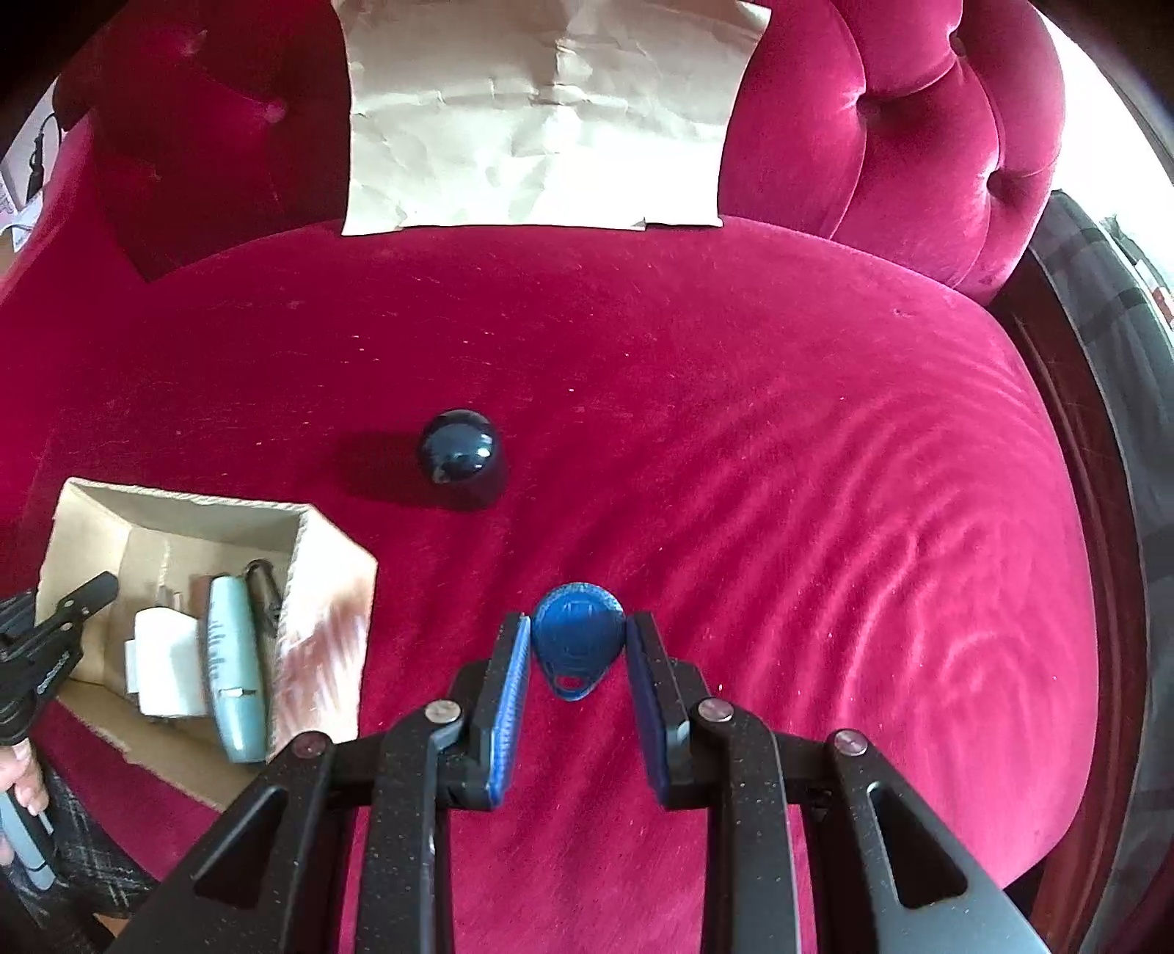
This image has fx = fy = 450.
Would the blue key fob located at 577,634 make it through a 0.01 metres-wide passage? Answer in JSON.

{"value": false}

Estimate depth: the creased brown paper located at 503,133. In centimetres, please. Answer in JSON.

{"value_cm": 25.7}

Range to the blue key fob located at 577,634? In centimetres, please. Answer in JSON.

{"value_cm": 12.0}

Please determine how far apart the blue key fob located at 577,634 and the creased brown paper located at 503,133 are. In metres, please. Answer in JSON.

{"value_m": 0.358}

